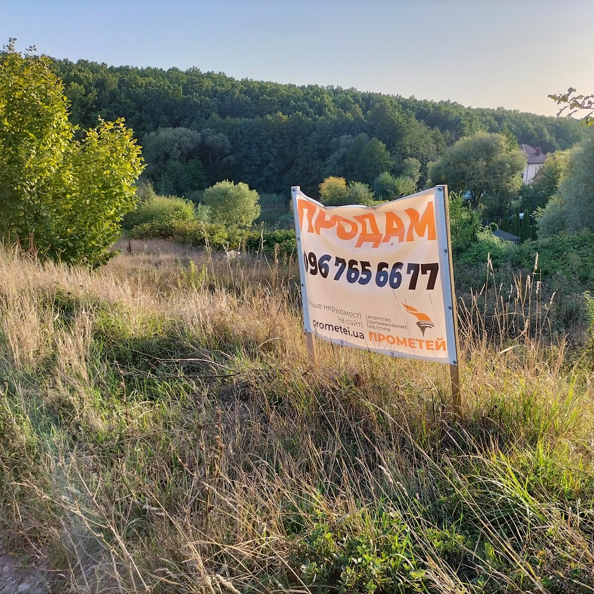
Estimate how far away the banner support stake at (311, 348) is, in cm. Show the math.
Opposite edges: (309, 332), (313, 364)
Actual span ≈ 25.6 cm
Apparent span = sqrt((313 - 309)^2 + (364 - 332)^2) = 32 px
Focal length ≈ 460 px
Distance from the camera = focal length * actual span / apparent span = 460 * 25.6 / 32 = 368.0 cm
